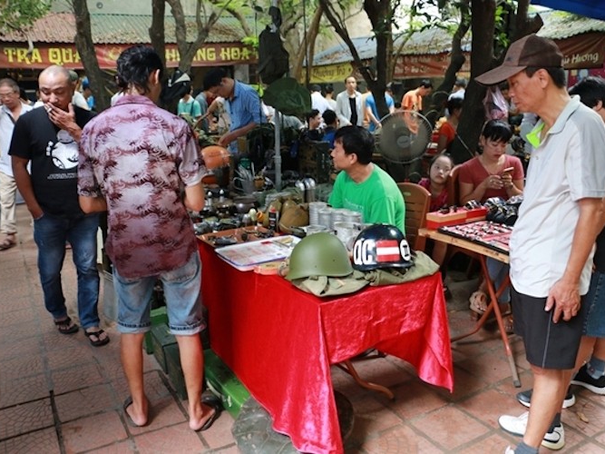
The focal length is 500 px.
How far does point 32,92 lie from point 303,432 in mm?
14286

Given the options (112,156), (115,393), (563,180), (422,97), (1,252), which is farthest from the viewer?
(422,97)

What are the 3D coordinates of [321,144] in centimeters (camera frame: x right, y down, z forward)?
(19, -81, 498)

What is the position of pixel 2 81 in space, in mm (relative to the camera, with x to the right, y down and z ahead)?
(-3151, -1529, 5378)

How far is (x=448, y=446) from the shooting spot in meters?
2.54

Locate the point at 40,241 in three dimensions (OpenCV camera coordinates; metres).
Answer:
(-1.84, 0.11, 3.59)

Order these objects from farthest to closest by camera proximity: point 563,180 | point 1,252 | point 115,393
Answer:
point 1,252, point 115,393, point 563,180

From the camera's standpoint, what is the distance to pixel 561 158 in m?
1.92

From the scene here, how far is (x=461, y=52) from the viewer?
19.7 ft

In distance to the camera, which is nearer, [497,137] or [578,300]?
[578,300]

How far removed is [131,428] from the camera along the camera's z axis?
2.79 metres

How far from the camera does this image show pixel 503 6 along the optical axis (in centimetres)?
559

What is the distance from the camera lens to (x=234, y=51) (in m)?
14.8

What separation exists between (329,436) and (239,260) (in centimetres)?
100

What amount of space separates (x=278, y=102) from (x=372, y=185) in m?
1.80

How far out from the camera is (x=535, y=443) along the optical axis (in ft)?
7.30

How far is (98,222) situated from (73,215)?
0.22m

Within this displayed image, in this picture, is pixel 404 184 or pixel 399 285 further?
pixel 404 184

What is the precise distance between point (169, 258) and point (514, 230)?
1.61 m

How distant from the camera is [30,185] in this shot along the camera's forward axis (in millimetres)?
3390

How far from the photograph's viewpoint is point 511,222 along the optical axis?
10.7 feet

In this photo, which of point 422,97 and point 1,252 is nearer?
point 1,252

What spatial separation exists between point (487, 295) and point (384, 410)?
4.86 ft
